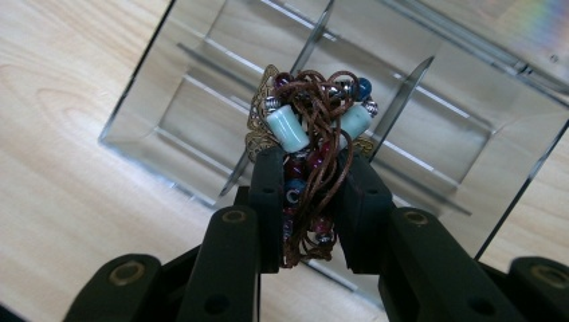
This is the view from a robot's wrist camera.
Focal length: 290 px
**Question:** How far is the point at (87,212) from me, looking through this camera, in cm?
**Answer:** Looks like 18.9 centimeters.

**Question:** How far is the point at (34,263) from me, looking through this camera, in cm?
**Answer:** Looks like 19.4 centimeters.

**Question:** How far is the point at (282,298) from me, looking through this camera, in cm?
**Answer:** Looks like 18.6 centimeters.

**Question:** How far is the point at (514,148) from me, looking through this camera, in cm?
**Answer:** Looks like 17.0 centimeters.

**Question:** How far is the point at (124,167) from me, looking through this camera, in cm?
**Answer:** Looks like 18.6 centimeters.

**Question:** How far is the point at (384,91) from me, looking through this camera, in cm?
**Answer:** Looks like 17.0 centimeters.

